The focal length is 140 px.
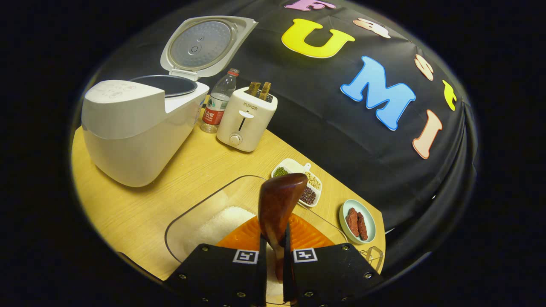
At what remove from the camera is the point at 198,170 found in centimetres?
26.5

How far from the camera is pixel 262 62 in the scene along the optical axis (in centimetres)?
52.8

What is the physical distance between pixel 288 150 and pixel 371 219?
45.1 cm

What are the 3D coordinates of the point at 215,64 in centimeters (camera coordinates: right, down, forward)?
(-14.3, -25.4, 24.3)

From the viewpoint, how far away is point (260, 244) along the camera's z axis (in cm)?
7.7

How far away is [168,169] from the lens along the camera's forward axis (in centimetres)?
22.0

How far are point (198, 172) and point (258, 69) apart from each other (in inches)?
23.80

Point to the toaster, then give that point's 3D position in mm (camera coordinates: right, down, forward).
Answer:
(247, 120), at (-65, -98, 319)

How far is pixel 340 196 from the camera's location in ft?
1.437

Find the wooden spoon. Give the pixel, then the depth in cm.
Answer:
[280,200], 7.6 cm

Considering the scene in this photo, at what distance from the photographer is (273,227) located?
83mm

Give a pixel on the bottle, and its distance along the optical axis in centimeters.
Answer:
[218, 102], 31.7 centimeters

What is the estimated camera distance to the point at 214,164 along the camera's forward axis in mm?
304

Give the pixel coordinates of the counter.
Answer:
(141, 213)

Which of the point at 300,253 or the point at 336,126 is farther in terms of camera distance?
the point at 336,126

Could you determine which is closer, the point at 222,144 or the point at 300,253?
the point at 300,253

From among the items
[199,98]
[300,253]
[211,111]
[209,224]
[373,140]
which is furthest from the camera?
[373,140]

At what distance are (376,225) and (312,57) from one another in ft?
2.892

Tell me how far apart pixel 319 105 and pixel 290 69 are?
0.238 m

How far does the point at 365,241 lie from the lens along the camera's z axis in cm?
26.6

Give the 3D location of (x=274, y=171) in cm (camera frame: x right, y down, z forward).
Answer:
(0.2, 4.9, 37.2)
